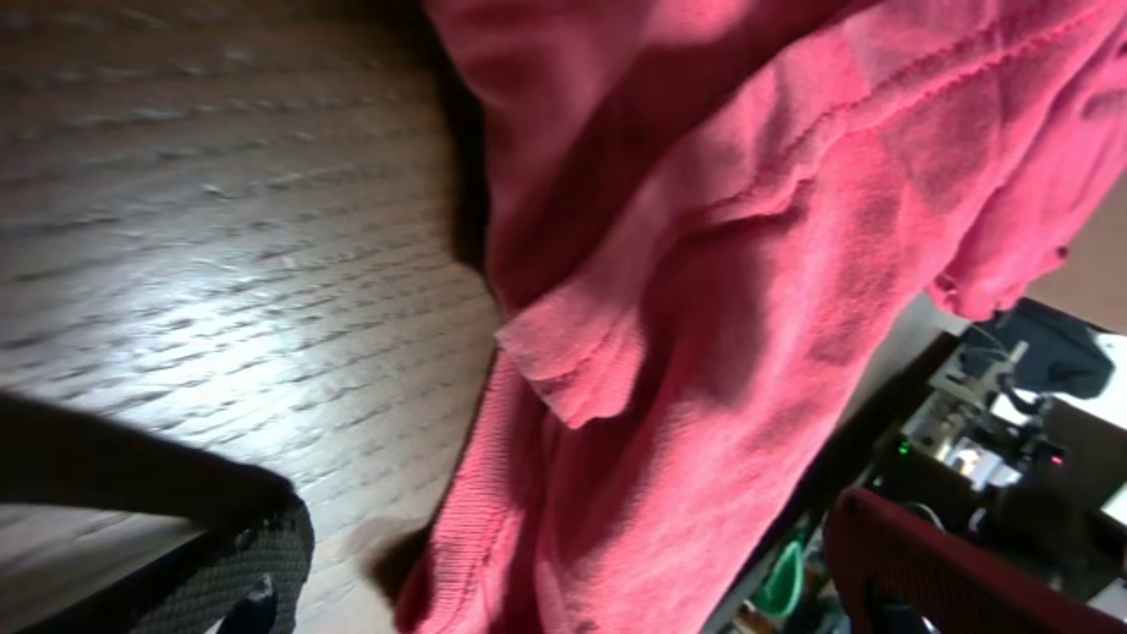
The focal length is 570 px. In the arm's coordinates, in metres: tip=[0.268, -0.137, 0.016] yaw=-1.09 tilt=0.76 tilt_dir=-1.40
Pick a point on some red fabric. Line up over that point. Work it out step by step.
Red fabric: at (777, 161)
Spot straight below the gripper: (453, 411)
Error right in the image ≈ 0.042 m
Error up in the image ≈ 0.051 m
Image right, in the arm's axes = (cos(yaw), sin(yaw)) = (cos(-1.09), sin(-1.09)) = (0.462, -0.887)
Image up, in the arm's axes = (-sin(yaw), cos(yaw)) = (0.887, 0.462)
Move = error right × image right + error up × image up = 0.042 × (0.462, -0.887) + 0.051 × (0.887, 0.462) = (0.065, -0.014) m
New position = tip + move = (0.268, -0.137) + (0.065, -0.014) = (0.333, -0.151) m
Length of the move = √(0.065² + (-0.014)²) = 0.066 m
Lined up before moving (within 0.02 m)? 0.066 ≥ 0.02, so no
